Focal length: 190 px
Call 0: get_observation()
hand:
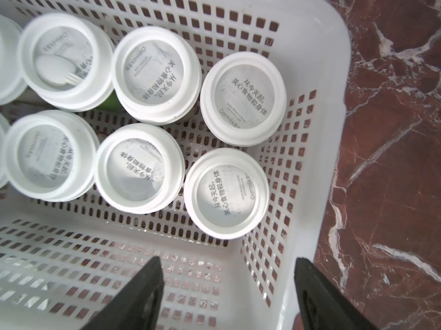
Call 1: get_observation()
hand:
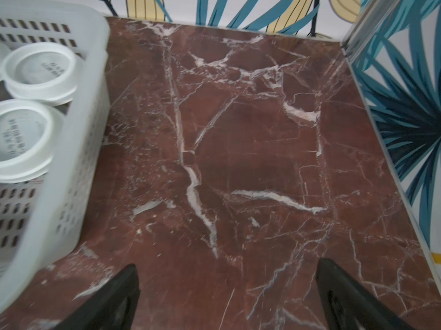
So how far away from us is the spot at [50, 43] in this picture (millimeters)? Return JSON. {"estimate_mm": 206}
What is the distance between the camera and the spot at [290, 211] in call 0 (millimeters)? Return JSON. {"estimate_mm": 145}
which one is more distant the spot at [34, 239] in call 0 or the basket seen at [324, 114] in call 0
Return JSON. {"estimate": "spot at [34, 239] in call 0"}
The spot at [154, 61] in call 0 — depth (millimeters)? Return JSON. {"estimate_mm": 153}
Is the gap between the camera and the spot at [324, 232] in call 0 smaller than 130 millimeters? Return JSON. {"estimate": false}
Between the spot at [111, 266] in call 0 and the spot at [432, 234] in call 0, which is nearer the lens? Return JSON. {"estimate": "spot at [111, 266] in call 0"}
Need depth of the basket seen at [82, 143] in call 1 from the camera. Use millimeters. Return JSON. {"estimate_mm": 147}
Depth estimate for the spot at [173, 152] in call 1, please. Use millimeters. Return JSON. {"estimate_mm": 263}
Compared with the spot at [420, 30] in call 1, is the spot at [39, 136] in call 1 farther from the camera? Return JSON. {"estimate": false}
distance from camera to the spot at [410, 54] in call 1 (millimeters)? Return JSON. {"estimate_mm": 311}
